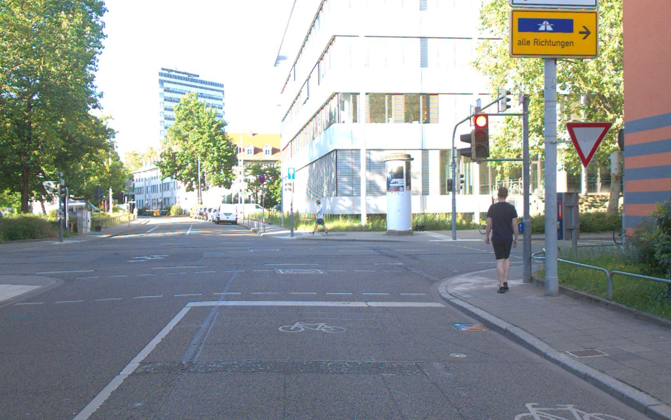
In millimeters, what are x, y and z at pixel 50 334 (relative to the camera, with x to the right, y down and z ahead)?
(-3783, 1571, 8953)

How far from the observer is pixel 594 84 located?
1327 inches

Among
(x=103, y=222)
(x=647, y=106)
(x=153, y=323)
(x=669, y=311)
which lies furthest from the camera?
(x=103, y=222)

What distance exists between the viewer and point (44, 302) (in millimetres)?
12306

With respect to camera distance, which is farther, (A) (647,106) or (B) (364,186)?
(B) (364,186)

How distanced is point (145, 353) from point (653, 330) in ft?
19.5

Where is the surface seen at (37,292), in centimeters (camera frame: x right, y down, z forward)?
(-615, 162, 1390)

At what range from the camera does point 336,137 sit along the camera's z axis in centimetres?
4700

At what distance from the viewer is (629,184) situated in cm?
1742

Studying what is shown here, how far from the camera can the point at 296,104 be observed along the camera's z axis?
7423 centimetres

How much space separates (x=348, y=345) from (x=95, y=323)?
155 inches

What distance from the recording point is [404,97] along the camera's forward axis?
4889cm

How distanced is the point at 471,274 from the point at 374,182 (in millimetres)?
31728

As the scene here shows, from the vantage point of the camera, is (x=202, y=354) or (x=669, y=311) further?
(x=669, y=311)

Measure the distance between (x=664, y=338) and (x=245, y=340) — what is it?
4.82 meters

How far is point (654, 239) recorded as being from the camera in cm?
1006

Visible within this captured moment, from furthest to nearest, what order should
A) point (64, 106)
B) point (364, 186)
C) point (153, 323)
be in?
point (364, 186), point (64, 106), point (153, 323)

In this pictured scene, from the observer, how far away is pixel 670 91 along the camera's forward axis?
15.8 metres

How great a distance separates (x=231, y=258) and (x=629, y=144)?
11.5m

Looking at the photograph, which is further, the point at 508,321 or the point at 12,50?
the point at 12,50

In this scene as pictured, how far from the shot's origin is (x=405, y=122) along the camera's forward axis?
53.4 metres

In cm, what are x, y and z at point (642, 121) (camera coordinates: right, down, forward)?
(750, -206, 1685)

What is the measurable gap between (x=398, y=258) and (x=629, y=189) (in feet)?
22.0
